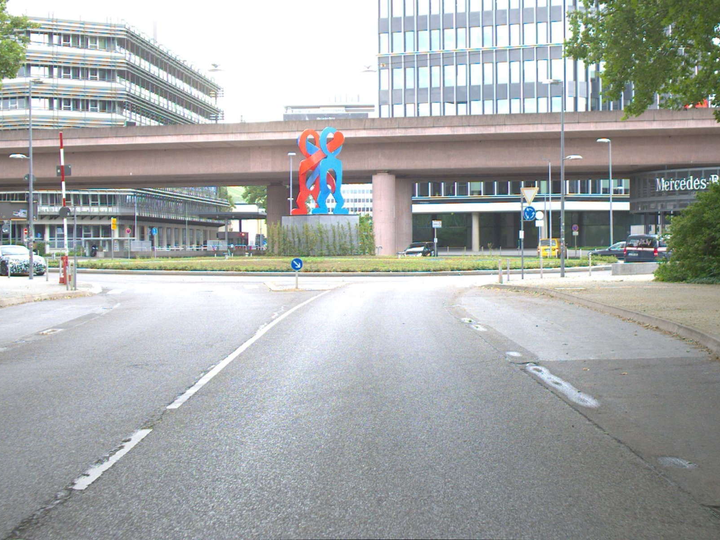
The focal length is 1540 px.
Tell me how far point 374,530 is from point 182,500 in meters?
1.40

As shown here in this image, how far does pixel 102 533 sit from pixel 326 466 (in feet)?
9.27

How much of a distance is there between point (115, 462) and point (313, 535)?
2982 millimetres

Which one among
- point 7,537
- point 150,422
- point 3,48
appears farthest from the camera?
point 3,48

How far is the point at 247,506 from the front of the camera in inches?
352

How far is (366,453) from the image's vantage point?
11.4 m

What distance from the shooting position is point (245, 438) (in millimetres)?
12132

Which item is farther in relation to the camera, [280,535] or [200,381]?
[200,381]

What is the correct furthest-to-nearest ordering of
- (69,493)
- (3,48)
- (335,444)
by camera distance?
(3,48) → (335,444) → (69,493)

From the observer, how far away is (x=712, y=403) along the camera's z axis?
15327 millimetres

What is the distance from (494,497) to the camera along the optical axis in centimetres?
955

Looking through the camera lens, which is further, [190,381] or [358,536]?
[190,381]

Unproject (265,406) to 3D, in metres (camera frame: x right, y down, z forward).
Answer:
(-0.89, 1.28, 14.54)

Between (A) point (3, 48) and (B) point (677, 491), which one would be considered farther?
(A) point (3, 48)

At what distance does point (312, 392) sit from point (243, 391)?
2.36 ft

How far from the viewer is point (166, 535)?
26.6ft

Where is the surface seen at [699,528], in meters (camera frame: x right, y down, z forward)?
(1.88, 1.43, 8.55)

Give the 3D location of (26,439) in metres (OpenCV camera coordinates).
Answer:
(-2.64, 1.34, 12.24)

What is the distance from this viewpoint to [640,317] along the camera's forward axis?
3150cm

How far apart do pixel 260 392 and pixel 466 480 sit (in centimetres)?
613

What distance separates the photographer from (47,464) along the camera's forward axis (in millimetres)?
10666

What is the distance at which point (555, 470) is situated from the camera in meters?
10.8

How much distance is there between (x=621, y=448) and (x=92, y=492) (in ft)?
14.7
